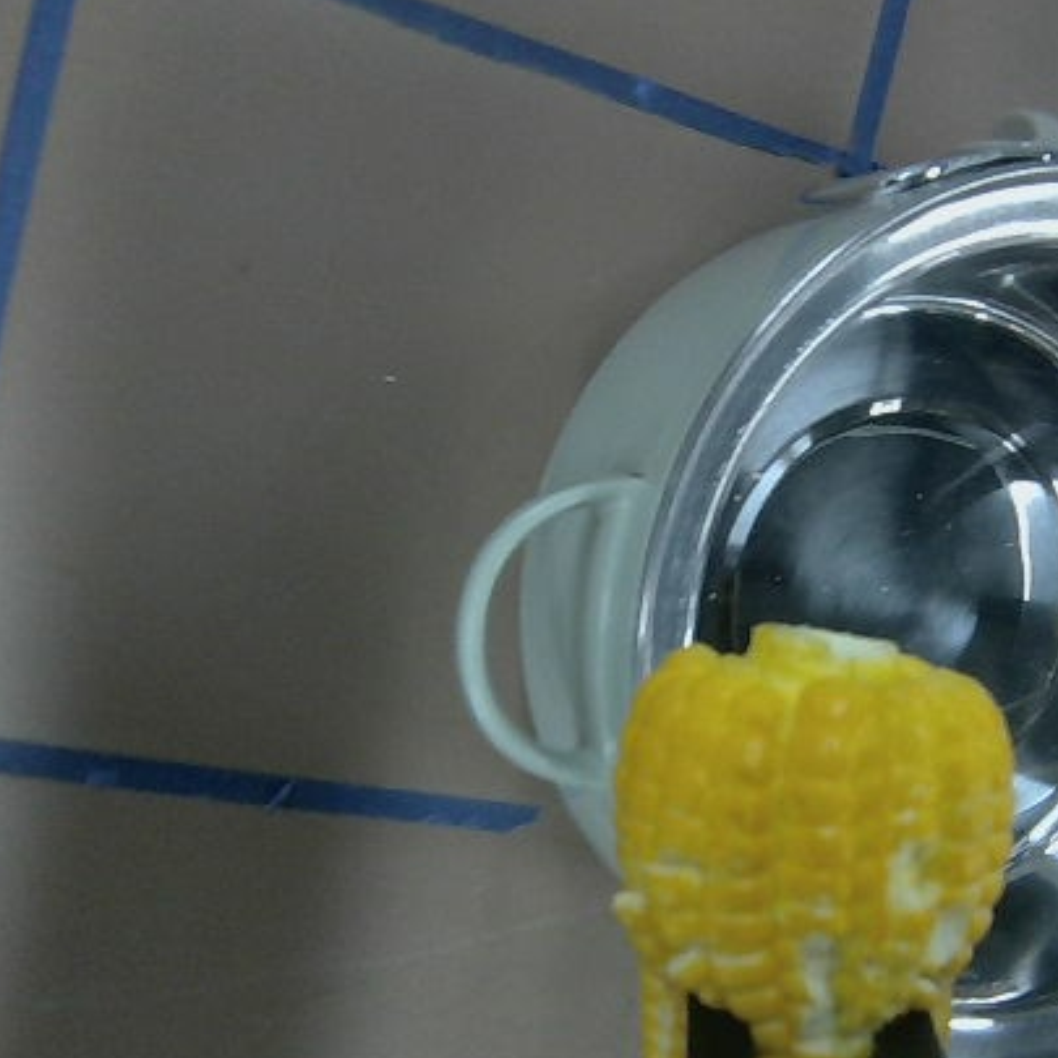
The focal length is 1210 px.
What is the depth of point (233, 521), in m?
0.362
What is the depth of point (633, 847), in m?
0.138
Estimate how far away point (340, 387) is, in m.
0.367
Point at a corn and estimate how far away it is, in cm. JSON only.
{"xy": [813, 779], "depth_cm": 13.0}
